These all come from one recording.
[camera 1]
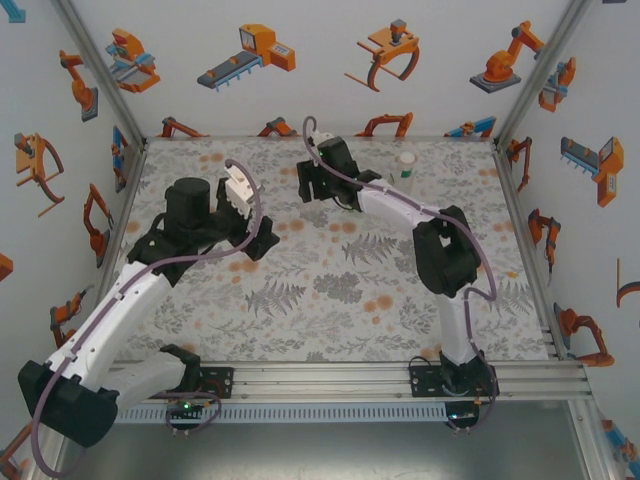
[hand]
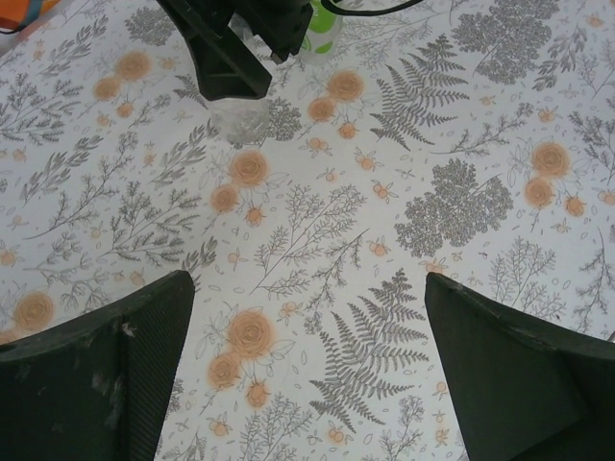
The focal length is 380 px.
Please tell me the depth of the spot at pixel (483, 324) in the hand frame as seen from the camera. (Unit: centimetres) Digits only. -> 9.6
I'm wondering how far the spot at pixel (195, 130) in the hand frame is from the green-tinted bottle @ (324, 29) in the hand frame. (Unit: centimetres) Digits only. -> 17.4
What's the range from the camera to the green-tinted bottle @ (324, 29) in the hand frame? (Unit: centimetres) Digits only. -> 38.0
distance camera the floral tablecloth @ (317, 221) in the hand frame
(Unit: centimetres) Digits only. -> 39.3
